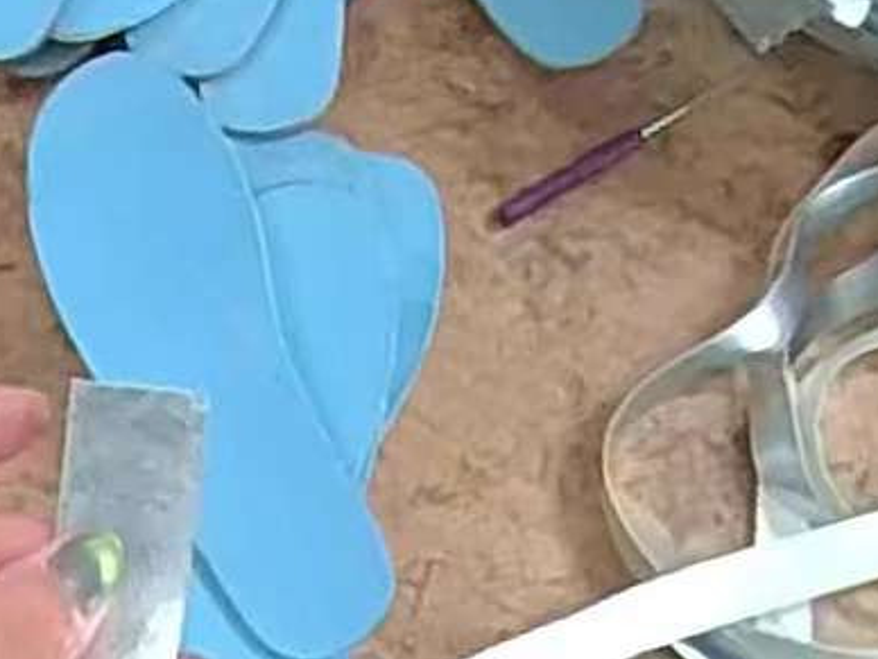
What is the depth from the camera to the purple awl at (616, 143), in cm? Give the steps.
Opposite edges: (491, 223), (740, 77)
True span across the line of sight: about 12.6 cm
Span in pixels = sqrt((740 - 491)^2 + (223 - 77)^2) = 289 px
Focal length: about 1610 px
Depth = focal length * true span / span in pixels = 1610 * 12.6 / 289 = 70.2 cm
